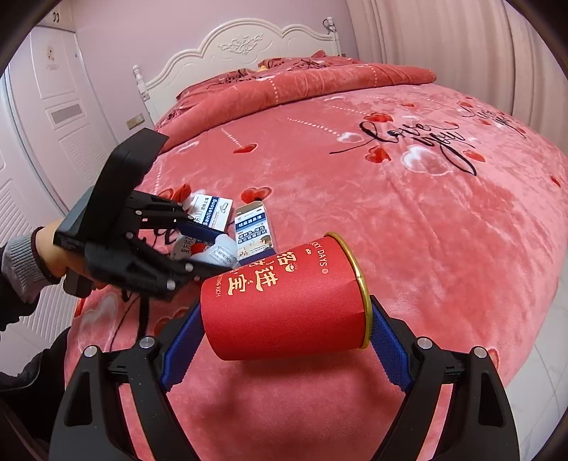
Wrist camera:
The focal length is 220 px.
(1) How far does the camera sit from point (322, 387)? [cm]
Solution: 13.2
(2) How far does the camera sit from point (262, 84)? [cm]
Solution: 68.4
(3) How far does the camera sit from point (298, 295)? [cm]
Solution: 9.7
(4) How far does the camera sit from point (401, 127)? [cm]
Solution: 41.1
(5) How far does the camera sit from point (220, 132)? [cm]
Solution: 64.6
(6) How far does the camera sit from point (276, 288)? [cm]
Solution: 10.0
